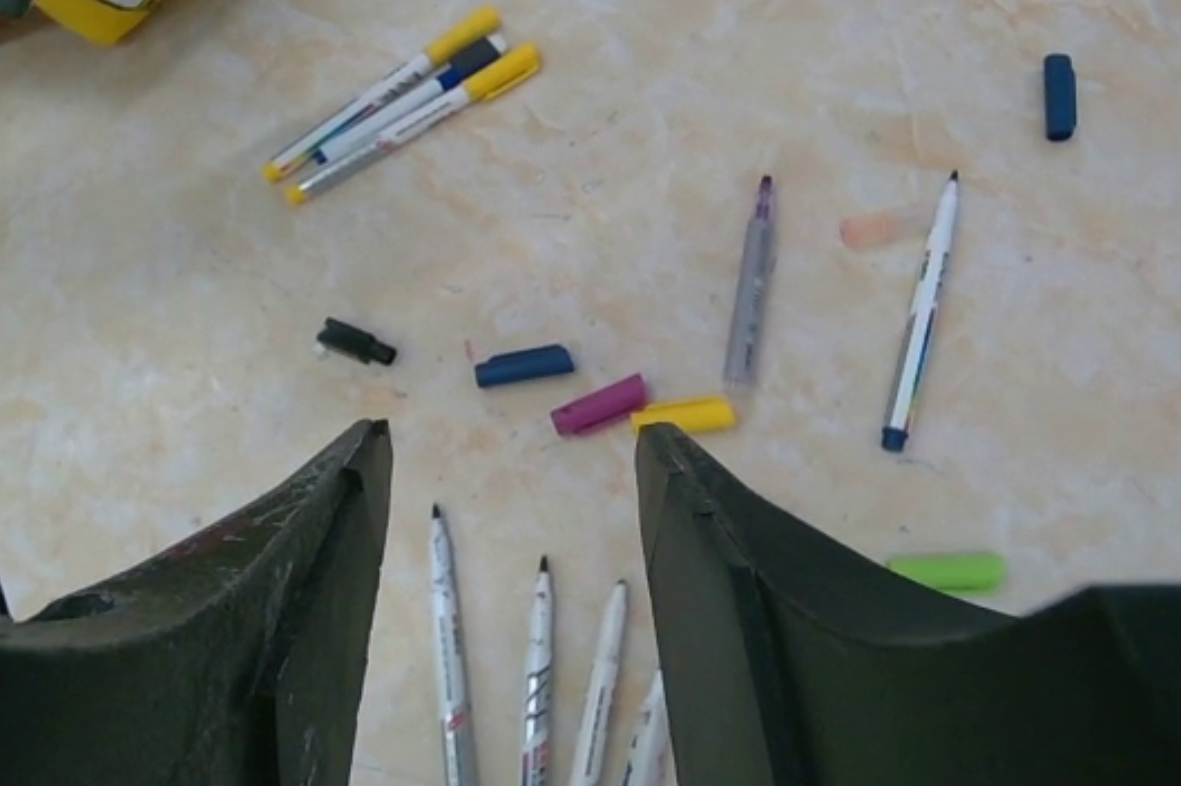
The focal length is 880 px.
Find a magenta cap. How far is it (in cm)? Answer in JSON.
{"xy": [612, 403], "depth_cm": 36.5}
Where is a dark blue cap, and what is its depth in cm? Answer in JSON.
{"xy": [536, 362], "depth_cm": 37.3}
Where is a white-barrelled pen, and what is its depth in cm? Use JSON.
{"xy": [588, 769], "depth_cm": 31.8}
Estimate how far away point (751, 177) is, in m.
0.407
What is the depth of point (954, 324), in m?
0.374
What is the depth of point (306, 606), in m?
0.091
